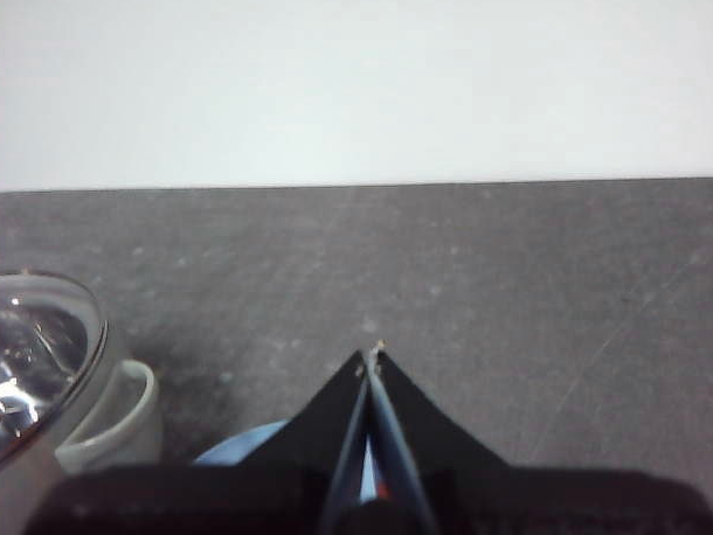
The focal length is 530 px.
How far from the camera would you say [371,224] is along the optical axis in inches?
27.51

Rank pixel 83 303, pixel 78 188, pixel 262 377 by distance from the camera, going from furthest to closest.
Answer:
pixel 78 188, pixel 262 377, pixel 83 303

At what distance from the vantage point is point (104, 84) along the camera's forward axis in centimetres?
81.8

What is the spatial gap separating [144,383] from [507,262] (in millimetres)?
402

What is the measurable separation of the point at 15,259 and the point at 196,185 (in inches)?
10.99

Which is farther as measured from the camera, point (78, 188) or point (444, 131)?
point (78, 188)

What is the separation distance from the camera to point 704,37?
61.8cm

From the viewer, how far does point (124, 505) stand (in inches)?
2.07

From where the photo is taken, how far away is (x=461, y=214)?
69.4 cm

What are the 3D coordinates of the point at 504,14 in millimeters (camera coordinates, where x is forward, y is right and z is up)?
(650, 183, 314)

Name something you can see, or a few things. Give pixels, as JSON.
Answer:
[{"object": "plate", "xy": [237, 450]}]

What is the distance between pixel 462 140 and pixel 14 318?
1.890 ft

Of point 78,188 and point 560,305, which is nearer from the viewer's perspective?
point 560,305

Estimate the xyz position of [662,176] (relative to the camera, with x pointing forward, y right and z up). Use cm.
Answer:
(71.5, 41.9, 12.4)

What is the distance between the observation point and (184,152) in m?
0.854

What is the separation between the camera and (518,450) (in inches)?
15.34

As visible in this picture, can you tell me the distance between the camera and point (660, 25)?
620 millimetres

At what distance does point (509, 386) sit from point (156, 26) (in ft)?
2.224
